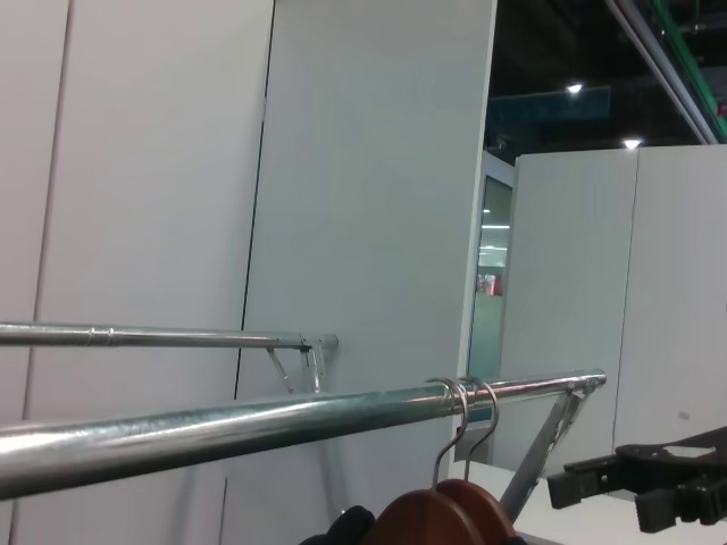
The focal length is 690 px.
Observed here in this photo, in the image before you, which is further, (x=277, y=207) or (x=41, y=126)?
(x=277, y=207)

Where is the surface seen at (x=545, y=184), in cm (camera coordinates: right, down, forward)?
(56.0, -29.6, 213.2)

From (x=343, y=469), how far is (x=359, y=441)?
52 millimetres

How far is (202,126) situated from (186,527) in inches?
25.62

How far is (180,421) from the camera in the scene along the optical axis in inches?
11.41

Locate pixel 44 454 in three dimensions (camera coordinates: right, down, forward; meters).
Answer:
(-0.108, 0.059, 0.239)

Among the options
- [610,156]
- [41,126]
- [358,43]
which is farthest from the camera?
[610,156]

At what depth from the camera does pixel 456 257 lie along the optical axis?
3.026 feet

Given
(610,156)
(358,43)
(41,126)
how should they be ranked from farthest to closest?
(610,156) > (358,43) > (41,126)

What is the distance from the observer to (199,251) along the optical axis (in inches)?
41.38

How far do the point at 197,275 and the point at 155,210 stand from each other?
120 mm

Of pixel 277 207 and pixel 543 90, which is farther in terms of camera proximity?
pixel 543 90

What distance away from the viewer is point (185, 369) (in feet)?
3.492

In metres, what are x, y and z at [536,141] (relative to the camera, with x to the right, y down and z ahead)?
(1.213, -0.974, 4.862)

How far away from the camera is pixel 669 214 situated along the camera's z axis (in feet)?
6.300

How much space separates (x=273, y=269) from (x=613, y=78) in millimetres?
3608

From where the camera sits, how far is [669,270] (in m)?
1.915

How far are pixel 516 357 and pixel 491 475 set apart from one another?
1.199ft

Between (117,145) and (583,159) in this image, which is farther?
(583,159)

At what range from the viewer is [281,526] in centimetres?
114.0

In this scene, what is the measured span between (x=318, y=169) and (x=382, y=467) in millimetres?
451

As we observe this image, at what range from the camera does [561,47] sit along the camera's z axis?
13.427 feet

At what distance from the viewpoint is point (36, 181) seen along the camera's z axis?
849 mm
